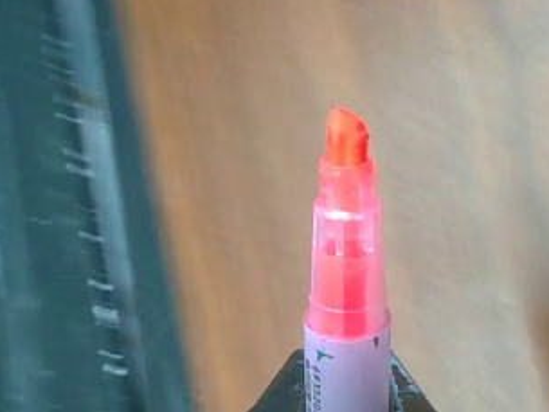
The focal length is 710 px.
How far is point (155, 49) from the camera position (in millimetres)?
326

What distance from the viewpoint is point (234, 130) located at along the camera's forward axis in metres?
0.301

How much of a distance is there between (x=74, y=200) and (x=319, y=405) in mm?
268

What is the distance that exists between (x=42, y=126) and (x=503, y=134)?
21.6 cm

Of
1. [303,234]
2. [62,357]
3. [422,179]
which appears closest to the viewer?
[422,179]

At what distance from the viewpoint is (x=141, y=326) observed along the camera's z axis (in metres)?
0.316

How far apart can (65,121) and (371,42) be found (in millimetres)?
153

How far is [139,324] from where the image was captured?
316 mm

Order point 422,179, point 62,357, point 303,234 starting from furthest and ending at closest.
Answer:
point 62,357 > point 303,234 > point 422,179

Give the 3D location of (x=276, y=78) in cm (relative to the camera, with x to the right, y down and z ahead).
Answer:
(0.1, -5.1, 29.3)

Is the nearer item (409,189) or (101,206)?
(409,189)

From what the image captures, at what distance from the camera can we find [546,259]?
0.761ft

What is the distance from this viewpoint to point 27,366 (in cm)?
33.8

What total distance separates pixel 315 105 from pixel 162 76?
3.04 inches

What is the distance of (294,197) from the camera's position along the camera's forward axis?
0.283m

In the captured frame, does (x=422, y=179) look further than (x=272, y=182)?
No

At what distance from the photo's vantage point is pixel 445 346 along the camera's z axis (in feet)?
0.806

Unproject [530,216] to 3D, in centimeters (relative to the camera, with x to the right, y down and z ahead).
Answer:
(8.8, 0.3, 23.6)

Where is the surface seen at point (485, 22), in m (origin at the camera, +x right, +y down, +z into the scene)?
(0.075, -0.065, 0.252)

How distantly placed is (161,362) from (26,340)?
7.4 centimetres

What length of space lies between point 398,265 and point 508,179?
0.050 meters

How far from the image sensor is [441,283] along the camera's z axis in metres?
0.249

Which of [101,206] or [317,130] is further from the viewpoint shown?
[101,206]
